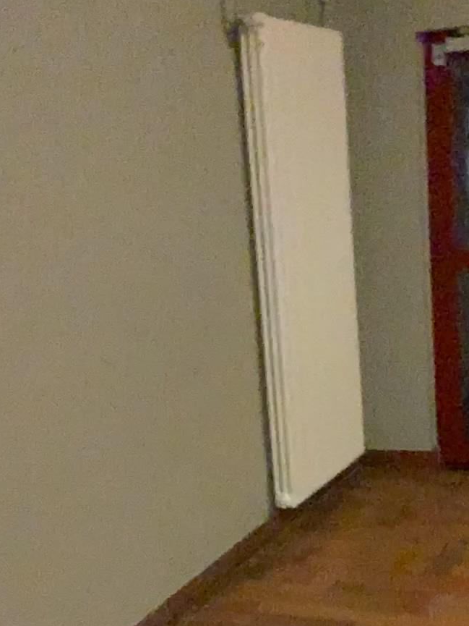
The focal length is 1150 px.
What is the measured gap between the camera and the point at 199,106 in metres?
4.49

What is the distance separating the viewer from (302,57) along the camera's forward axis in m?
5.07

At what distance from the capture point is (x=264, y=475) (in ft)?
15.9

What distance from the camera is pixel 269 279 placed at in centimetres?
479

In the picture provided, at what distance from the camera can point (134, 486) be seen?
13.0ft

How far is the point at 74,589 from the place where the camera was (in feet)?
11.8

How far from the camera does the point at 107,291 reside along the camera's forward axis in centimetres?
381

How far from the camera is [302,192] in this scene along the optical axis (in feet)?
16.4
